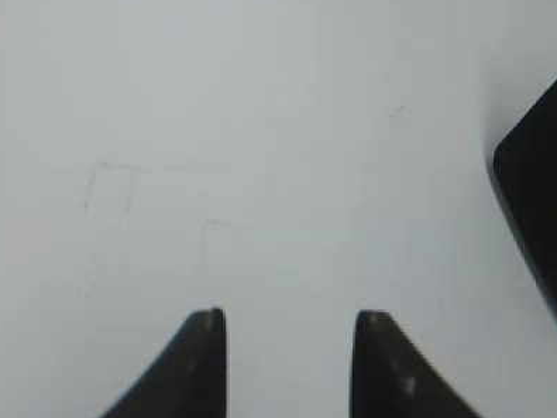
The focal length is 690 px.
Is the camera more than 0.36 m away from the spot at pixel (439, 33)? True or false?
true
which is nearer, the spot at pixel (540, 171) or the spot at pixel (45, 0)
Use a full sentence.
In the comparison between the spot at pixel (540, 171) and the spot at pixel (45, 0), the closer to the camera is the spot at pixel (540, 171).
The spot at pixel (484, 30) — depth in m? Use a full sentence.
Seen from the camera, the spot at pixel (484, 30) lies at a depth of 0.645 m.
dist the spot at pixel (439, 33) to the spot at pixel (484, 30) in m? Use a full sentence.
The distance from the spot at pixel (439, 33) to the spot at pixel (484, 30) is 0.047 m.
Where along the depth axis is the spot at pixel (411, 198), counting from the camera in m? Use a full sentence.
The depth of the spot at pixel (411, 198) is 0.491 m.
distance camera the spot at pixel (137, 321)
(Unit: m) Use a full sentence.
The distance from the camera to the spot at pixel (137, 321) is 0.403 m.
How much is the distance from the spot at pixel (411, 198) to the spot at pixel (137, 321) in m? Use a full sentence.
In the real scene, the spot at pixel (411, 198) and the spot at pixel (137, 321) are separated by 0.209 m, point to point.
